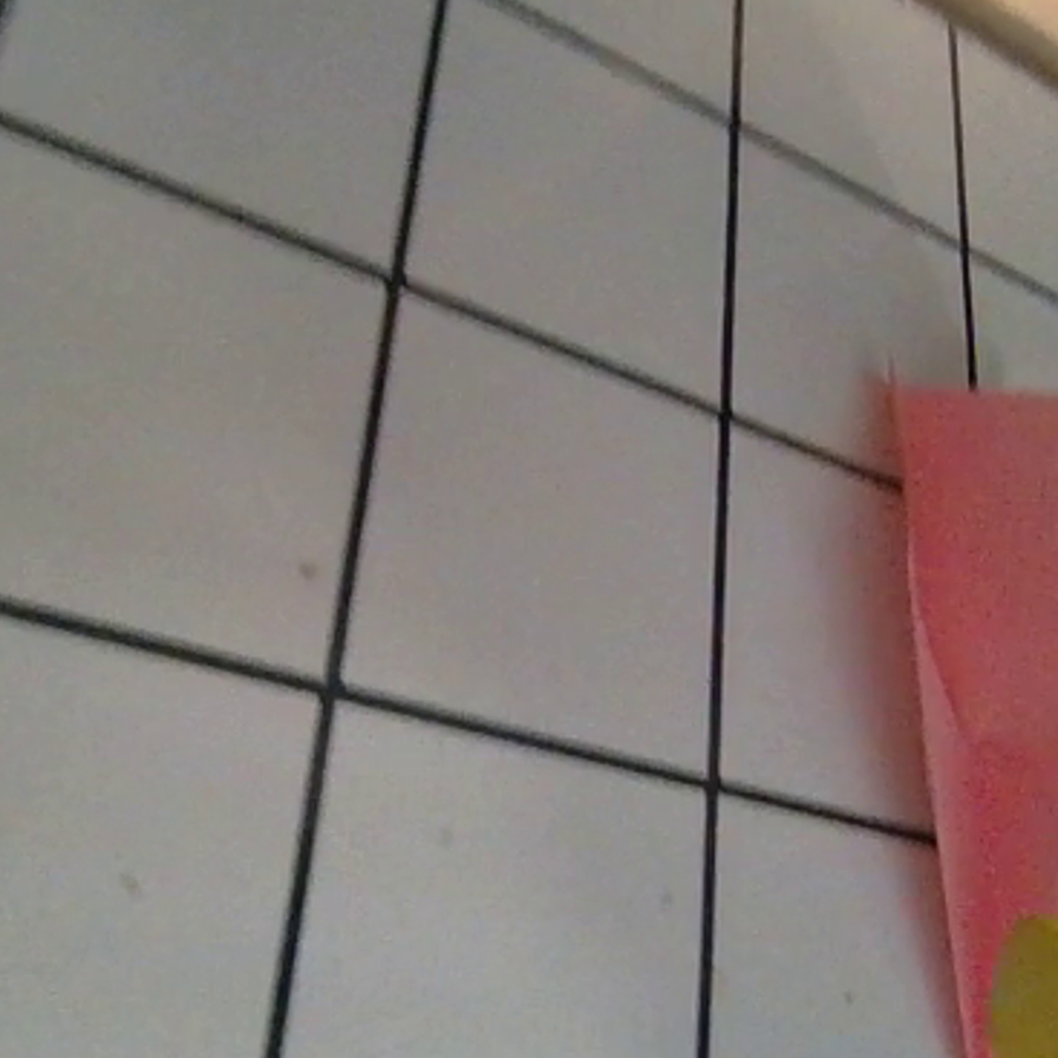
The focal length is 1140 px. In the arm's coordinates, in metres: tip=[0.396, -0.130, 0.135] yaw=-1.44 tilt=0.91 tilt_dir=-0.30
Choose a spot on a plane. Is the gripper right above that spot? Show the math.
Plane: at (1039, 667)
Going straight down, the gripper lands at: (80, 965)
Error right in the image ≈ 0.240 m
Error up in the image ≈ 0.075 m
Image right, in the arm's axes = (cos(yaw), sin(yaw)) = (cos(-1.44), sin(-1.44)) = (0.130, -0.991)
Image up, in the arm's axes = (-sin(yaw), cos(yaw)) = (0.991, 0.130)
Move = error right * image right + error up * image up = 0.240 * (0.130, -0.991) + 0.075 * (0.991, 0.130) = (0.106, -0.228) m
Target = tip + move = (0.396, -0.130) + (0.106, -0.228) = (0.502, -0.358) m
Distance to move = sqrt(0.106^2 + (-0.228)^2) = 0.251 m
Lined up (within 0.02 m)? 0.251 >= 0.02, so no
